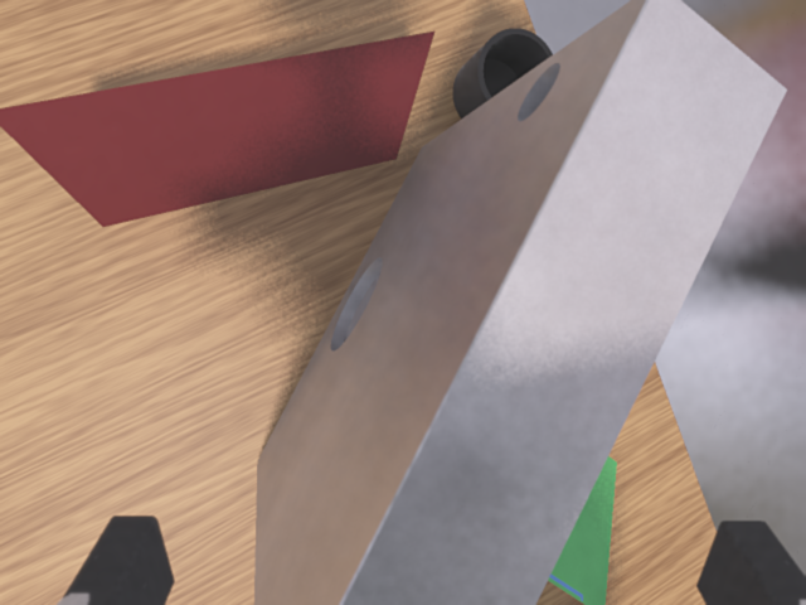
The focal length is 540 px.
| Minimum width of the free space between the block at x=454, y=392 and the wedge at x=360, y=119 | 1cm |
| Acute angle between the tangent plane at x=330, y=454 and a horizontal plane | 90° |
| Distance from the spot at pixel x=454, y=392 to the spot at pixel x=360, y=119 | 17cm |
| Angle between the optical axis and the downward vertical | 15° |
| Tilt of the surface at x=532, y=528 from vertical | 90° |
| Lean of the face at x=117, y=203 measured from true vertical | 19° |
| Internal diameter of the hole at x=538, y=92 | 2cm |
